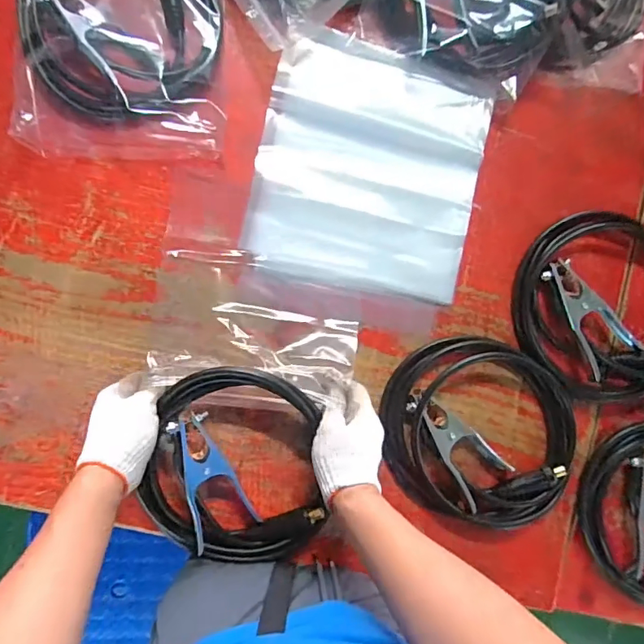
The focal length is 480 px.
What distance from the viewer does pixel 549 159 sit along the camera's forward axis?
26.54 inches

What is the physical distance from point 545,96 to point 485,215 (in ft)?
0.610

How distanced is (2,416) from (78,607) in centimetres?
27.3

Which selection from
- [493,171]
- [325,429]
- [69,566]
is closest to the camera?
[69,566]

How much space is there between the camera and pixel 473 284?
0.642 meters

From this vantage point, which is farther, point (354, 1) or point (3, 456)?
point (354, 1)

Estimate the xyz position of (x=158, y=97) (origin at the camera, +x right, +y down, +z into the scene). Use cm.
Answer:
(-19.1, -26.3, 56.9)

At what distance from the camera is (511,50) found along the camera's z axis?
589 mm

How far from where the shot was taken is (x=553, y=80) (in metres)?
0.660

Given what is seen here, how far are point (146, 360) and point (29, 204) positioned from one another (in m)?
0.232

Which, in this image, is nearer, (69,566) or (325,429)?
(69,566)

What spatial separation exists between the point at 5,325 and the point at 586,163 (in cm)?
78.9

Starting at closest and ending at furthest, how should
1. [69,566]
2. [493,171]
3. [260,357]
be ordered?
[69,566], [260,357], [493,171]

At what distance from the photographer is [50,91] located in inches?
22.55

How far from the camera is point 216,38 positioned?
0.597 m

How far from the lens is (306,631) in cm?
43.5

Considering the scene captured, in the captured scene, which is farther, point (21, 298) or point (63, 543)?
point (21, 298)

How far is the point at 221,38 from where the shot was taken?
0.596 meters

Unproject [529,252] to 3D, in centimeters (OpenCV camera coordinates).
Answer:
(27.8, -9.3, 64.8)

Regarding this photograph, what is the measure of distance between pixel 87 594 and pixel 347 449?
269 mm

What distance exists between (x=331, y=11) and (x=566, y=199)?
1.320ft

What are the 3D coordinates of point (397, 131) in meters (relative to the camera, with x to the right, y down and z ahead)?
(0.097, -0.246, 0.624)

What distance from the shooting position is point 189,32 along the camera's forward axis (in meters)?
0.596
